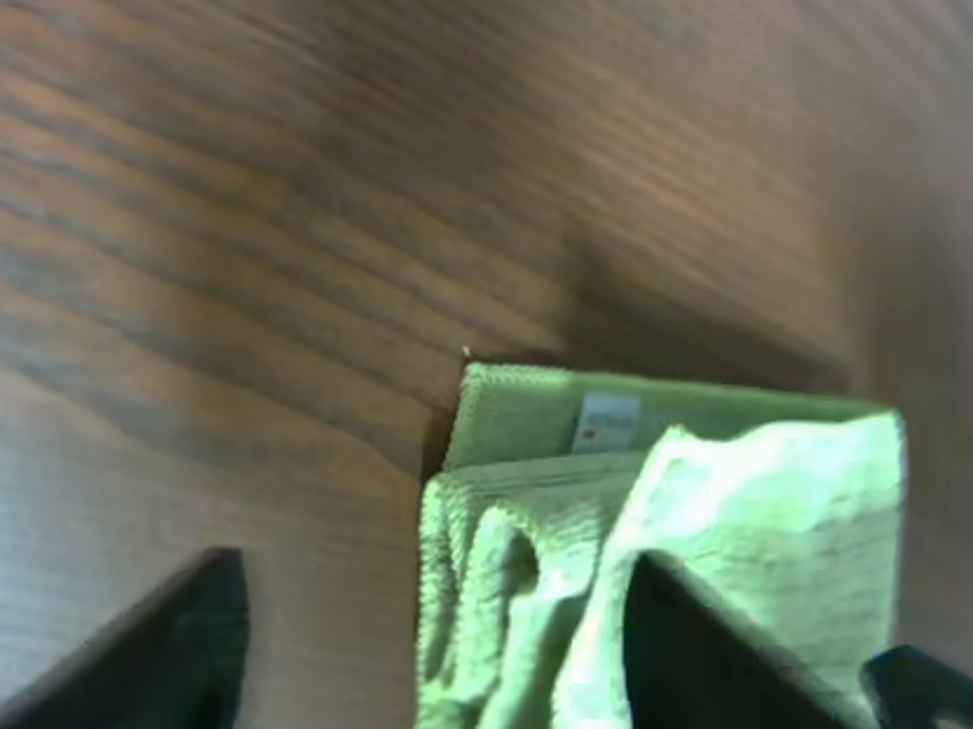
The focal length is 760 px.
(1) Could you work out how far sideways the hand needs to shift to line up with the cloth near <742, 493>?
Solution: Right by 7.9 cm.
(2) How far apart are the fingertips and the white label near <613, 411>?
Solution: 14.2 cm.
(3) How far is the cloth near <742, 493> in front of your fingers, counting only the direction they point?
Solution: 8.0 cm.
